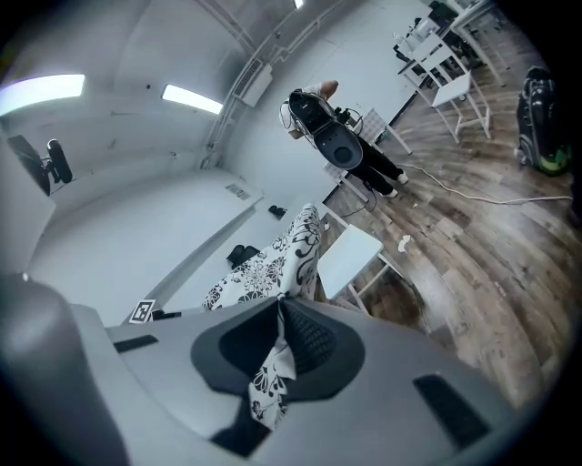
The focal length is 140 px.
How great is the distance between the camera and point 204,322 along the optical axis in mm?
59

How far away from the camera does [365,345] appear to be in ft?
0.15

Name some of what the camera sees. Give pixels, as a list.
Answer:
- seat [351,255]
- cloth [277,349]

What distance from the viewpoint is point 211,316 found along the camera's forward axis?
66 mm
